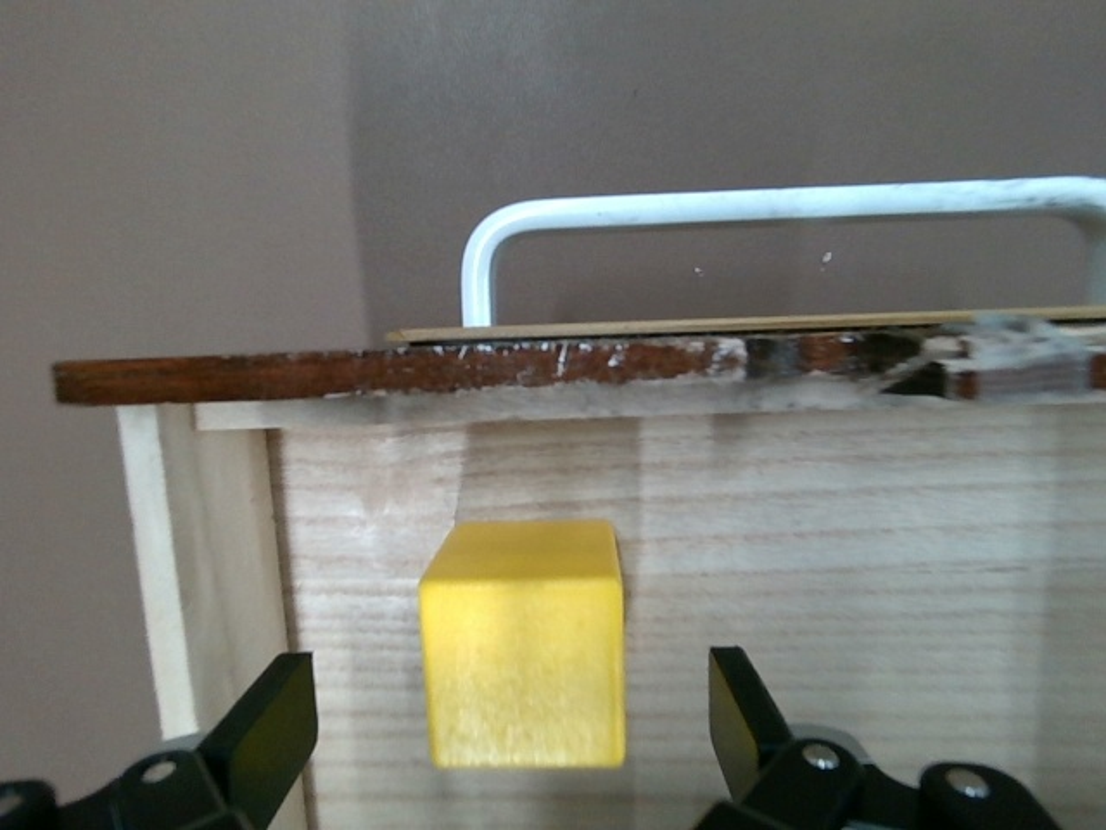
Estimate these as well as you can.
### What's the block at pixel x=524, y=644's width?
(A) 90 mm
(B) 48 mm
B

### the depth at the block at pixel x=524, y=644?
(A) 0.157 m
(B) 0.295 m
A

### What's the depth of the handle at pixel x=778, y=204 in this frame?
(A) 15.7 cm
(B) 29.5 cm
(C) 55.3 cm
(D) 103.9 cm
A

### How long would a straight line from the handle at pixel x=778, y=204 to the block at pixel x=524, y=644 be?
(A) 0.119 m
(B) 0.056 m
A

